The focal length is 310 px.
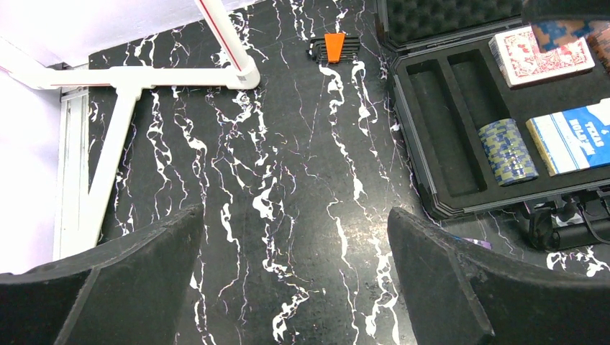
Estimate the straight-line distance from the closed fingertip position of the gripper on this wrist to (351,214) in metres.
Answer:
0.255

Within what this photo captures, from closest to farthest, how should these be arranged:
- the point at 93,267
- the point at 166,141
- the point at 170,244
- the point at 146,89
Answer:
the point at 93,267, the point at 170,244, the point at 166,141, the point at 146,89

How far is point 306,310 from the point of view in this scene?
367 millimetres

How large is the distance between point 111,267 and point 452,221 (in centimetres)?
37.7

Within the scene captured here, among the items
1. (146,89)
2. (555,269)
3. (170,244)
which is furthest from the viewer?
(146,89)

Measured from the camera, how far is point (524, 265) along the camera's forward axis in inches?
3.17

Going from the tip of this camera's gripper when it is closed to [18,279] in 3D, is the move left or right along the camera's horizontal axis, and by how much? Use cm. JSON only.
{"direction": "left", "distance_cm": 5.1}

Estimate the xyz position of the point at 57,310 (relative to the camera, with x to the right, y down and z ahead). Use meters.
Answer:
(-0.048, 0.027, 0.061)

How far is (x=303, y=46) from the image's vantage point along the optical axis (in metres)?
0.482

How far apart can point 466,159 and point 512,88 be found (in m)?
0.096

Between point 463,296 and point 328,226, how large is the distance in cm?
31.4

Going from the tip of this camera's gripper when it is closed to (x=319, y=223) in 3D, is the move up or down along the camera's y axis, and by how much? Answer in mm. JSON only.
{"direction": "down", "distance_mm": 44}

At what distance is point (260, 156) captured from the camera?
437 mm

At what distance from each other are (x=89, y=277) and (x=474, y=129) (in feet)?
1.243

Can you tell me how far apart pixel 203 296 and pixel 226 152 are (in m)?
0.194

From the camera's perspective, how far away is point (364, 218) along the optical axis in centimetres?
39.0

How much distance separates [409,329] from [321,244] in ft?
0.448

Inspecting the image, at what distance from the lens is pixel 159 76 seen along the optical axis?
0.476 meters

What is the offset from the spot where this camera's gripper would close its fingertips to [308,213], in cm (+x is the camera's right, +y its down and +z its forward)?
(1.4, 3.2, 25.3)

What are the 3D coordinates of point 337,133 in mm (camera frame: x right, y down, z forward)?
(52, -58, 430)

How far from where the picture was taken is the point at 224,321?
0.377 meters

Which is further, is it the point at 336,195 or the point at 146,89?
the point at 146,89

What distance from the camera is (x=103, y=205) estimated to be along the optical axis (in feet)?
1.424

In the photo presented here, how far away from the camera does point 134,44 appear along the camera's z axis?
53.6 cm

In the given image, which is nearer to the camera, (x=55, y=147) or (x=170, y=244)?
(x=170, y=244)

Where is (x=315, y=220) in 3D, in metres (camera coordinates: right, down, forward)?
(0.021, 0.057, 0.398)
